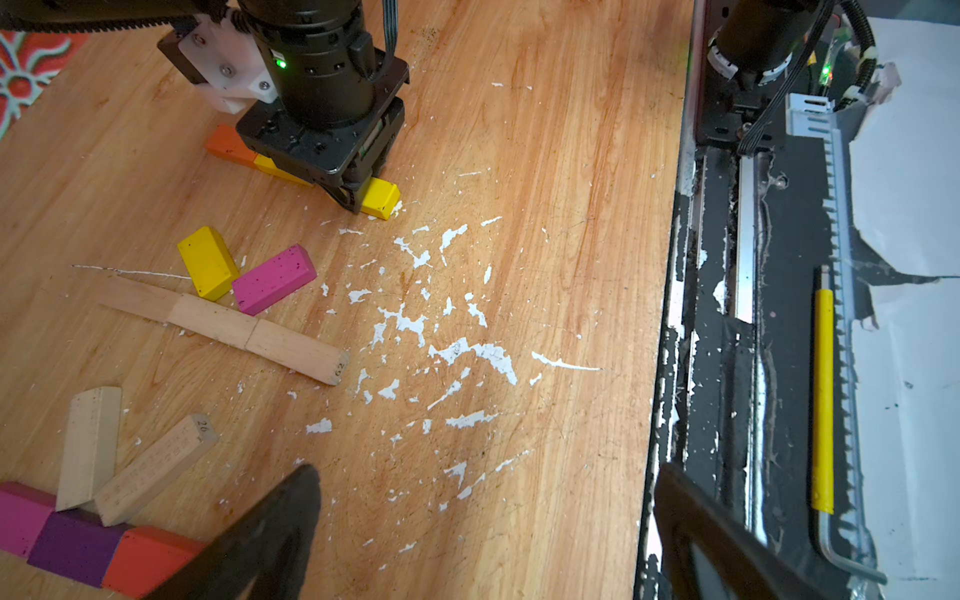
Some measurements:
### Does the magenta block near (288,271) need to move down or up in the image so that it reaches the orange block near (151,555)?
Down

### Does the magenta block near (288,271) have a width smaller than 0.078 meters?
Yes

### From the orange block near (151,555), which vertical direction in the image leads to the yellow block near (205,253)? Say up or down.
Up

